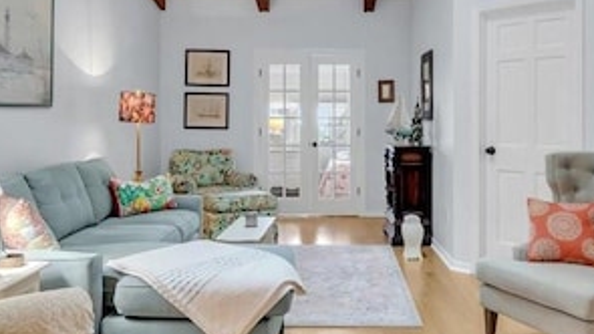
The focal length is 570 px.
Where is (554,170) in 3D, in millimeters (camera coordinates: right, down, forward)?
(1477, 11, 3241)

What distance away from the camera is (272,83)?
22.5 ft

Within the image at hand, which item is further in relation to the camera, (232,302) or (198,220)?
(198,220)

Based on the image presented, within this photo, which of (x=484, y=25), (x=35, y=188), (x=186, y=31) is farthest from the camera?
(x=186, y=31)

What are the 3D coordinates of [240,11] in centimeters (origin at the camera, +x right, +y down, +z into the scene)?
(-67, -189, 679)

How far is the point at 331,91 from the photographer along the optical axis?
6.85m

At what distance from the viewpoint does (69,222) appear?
367 cm

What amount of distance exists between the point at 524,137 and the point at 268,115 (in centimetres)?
347

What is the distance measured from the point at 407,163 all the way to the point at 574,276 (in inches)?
106

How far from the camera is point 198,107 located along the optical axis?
22.6ft

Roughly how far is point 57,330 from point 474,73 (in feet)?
11.0

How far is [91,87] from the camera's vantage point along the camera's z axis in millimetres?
4878

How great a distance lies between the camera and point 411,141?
5695 mm

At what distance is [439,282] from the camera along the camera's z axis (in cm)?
423

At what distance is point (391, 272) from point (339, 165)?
2.64 meters

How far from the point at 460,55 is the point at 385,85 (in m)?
2.49

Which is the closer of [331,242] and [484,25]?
[484,25]

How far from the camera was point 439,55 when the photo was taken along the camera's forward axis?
4.98 m

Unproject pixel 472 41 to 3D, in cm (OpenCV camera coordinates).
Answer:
(132, -95, 419)

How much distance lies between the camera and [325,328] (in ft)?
11.0

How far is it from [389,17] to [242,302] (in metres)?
5.05

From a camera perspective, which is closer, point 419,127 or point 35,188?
point 35,188

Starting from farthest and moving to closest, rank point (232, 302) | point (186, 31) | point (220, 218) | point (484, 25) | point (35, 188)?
point (186, 31) → point (220, 218) → point (484, 25) → point (35, 188) → point (232, 302)
